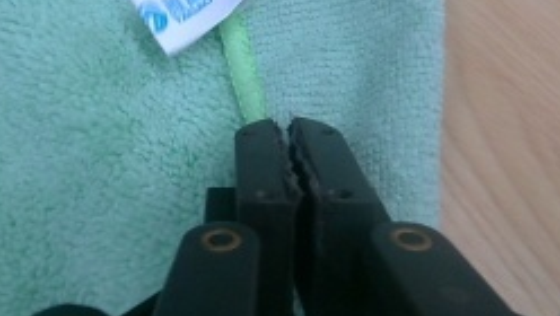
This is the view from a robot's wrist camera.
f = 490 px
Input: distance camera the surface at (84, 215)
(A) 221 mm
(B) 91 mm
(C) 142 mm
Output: B
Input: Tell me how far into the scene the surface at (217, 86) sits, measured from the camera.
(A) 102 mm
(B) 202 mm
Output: A
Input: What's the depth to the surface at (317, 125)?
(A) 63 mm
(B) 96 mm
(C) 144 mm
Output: B
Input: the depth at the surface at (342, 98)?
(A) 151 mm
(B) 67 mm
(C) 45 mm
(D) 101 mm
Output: D
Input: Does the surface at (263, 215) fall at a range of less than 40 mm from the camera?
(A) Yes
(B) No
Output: B
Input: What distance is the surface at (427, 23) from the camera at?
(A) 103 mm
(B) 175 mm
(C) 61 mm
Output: A
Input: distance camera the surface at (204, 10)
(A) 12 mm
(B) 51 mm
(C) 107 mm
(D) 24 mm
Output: C
